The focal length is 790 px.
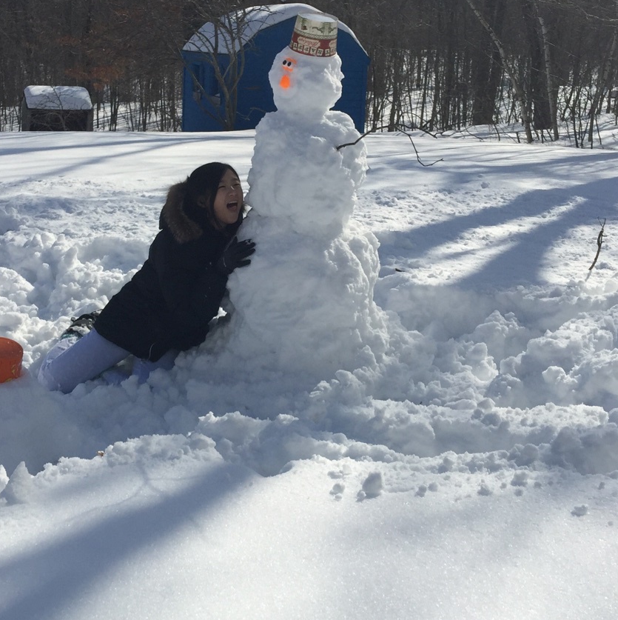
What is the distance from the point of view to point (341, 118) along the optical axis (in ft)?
11.1

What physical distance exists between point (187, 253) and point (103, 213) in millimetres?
1925

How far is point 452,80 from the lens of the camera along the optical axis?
55.6ft

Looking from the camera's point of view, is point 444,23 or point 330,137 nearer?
point 330,137

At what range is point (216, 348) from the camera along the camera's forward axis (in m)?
3.48

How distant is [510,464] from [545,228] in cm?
291

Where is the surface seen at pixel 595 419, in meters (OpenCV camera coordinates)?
(1.03, 0.39, 2.91)

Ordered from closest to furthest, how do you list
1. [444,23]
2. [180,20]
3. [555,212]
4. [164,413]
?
[164,413], [555,212], [180,20], [444,23]

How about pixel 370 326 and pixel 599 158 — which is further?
pixel 599 158

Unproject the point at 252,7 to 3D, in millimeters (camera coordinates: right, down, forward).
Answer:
(-829, -4463, 11453)

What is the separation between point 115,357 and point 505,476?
1.78 meters

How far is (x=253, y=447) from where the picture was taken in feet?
8.86

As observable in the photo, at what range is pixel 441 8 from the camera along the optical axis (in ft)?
56.4

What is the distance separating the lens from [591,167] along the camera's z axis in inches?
297

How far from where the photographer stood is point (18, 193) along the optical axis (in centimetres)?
523

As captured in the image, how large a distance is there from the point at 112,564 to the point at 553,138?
1273 cm

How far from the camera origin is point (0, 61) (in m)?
19.3

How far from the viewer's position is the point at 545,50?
13690 mm

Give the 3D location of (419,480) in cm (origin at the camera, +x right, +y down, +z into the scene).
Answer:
(34, 53, 251)

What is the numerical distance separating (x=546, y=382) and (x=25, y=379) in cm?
214

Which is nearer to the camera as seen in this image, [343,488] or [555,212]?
[343,488]

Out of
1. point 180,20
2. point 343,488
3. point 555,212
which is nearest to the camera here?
point 343,488

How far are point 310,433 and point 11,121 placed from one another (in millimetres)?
17715
